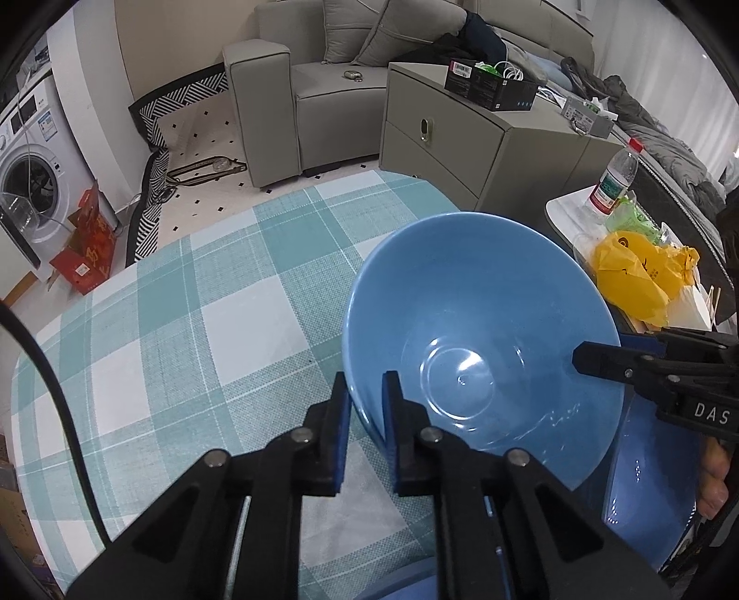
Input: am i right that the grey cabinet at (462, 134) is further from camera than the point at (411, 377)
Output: yes
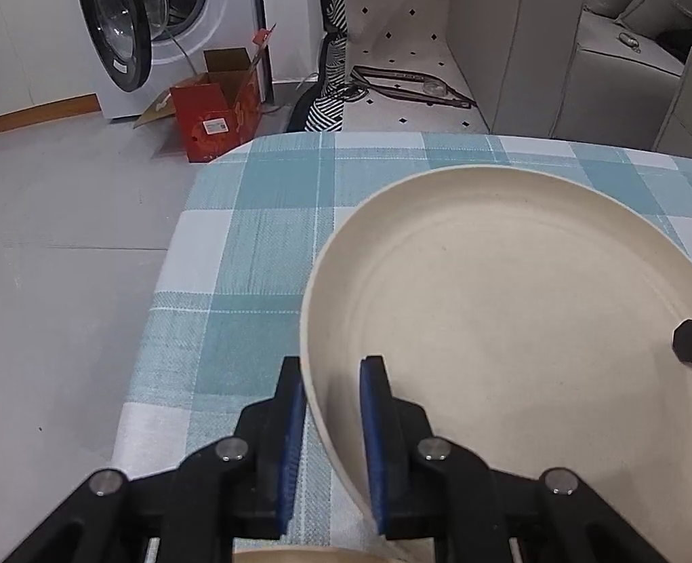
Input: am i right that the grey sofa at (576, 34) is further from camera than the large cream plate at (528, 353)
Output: yes
